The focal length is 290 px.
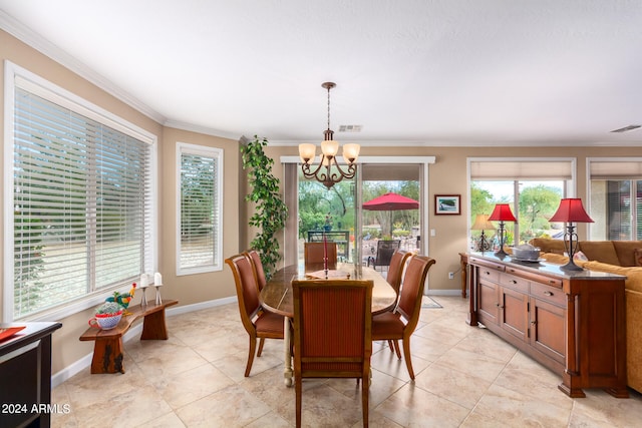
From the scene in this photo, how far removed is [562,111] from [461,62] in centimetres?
203

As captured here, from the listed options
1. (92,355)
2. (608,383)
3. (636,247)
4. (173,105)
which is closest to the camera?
(608,383)

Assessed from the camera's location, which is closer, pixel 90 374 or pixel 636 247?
pixel 90 374

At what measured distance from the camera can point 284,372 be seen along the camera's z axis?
7.26ft

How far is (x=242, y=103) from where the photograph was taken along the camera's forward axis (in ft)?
10.6

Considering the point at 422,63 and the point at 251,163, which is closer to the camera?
the point at 422,63

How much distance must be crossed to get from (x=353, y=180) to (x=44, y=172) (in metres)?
3.77

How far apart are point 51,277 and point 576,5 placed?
13.3 feet

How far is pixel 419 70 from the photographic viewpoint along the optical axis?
2.49m

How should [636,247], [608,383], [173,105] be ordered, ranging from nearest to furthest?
[608,383] < [173,105] < [636,247]

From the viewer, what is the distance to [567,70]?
2.45m

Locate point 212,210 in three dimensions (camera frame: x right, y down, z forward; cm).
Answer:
(-161, -4, 421)

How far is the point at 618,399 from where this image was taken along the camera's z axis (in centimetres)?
203

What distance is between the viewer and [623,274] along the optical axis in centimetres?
212

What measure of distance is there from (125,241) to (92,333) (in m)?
1.07

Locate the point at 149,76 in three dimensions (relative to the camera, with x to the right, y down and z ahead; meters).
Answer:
(-1.57, -1.26, 2.62)

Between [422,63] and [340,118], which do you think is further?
[340,118]

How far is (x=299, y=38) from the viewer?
6.65ft

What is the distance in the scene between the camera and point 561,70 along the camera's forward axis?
2.45 meters

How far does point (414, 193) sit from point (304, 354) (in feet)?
12.6

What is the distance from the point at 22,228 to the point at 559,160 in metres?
6.80

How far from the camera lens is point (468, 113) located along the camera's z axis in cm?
352

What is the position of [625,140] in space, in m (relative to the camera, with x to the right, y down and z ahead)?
(4.99, -1.20, 4.67)
